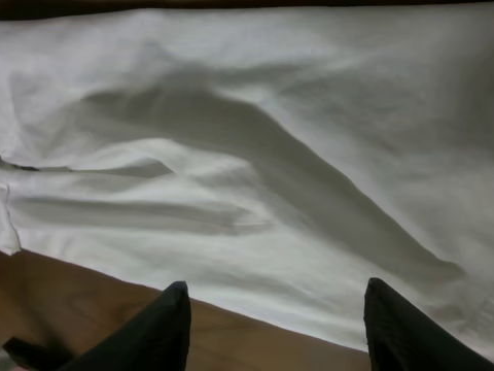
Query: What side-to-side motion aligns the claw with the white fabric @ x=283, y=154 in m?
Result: 0.004 right
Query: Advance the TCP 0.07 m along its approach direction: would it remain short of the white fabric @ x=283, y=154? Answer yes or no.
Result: Yes.
